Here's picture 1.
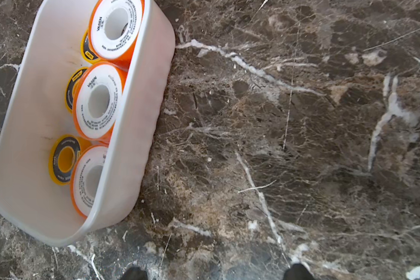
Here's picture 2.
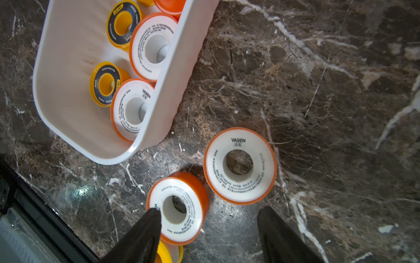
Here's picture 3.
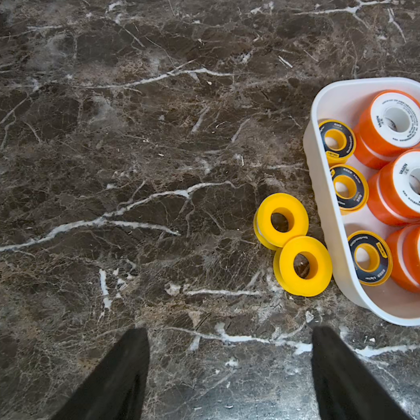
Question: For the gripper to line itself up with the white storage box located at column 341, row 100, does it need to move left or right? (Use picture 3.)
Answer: Right

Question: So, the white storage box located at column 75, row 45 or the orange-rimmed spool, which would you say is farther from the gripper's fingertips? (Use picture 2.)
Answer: The white storage box

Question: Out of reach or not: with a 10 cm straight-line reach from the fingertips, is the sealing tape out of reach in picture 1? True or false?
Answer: True

